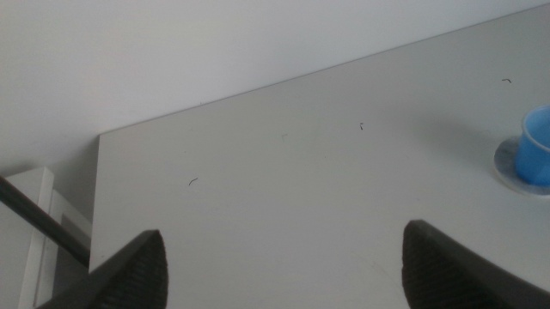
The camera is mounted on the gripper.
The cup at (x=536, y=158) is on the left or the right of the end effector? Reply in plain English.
The cup at (x=536, y=158)? right.
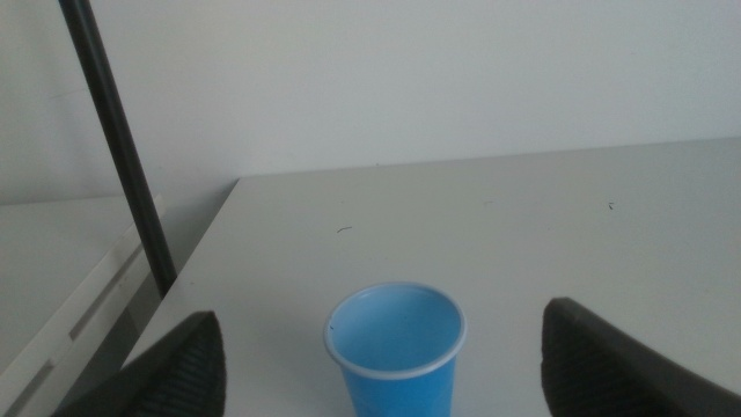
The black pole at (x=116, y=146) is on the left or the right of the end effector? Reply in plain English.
The black pole at (x=116, y=146)? left.
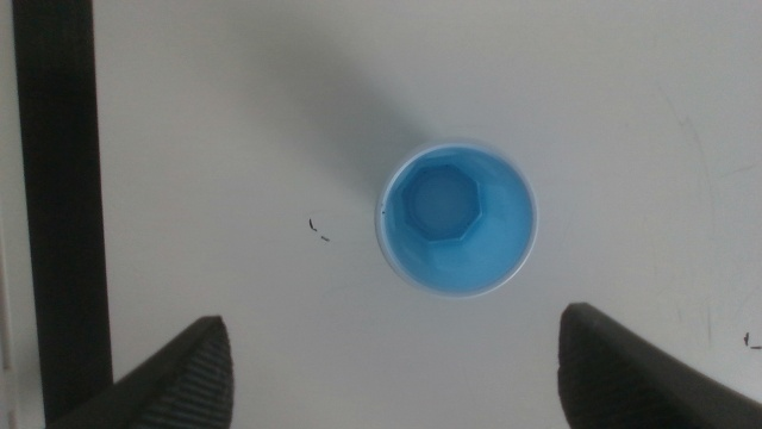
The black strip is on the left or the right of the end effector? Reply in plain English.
The black strip? left.
